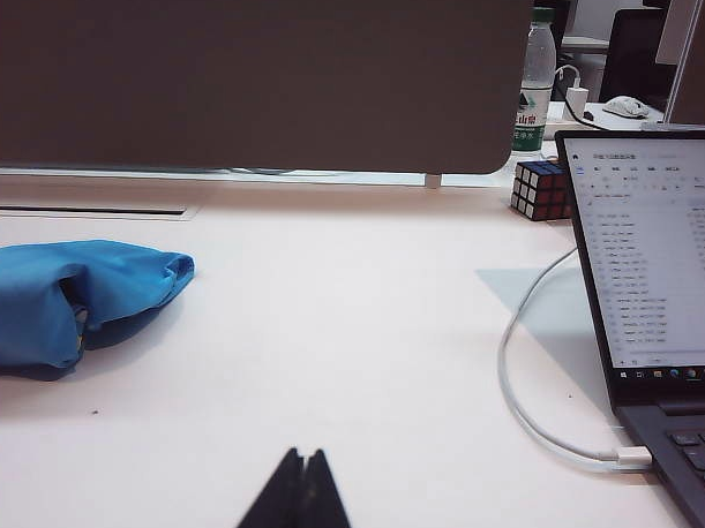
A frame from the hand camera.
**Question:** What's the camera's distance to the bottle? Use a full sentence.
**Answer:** The bottle is at a depth of 78.0 centimeters.

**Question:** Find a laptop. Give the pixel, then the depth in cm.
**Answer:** (653, 304), 35.3 centimeters

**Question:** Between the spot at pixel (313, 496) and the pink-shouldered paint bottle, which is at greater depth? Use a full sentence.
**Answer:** I can't spot any pink-shouldered paint bottle.

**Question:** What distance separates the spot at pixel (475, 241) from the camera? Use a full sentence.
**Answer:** The estimated depth of the spot at pixel (475, 241) from the camera is 60.1 centimeters.

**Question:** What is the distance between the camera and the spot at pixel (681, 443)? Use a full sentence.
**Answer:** From the lens, the spot at pixel (681, 443) is about 30.2 centimeters away.

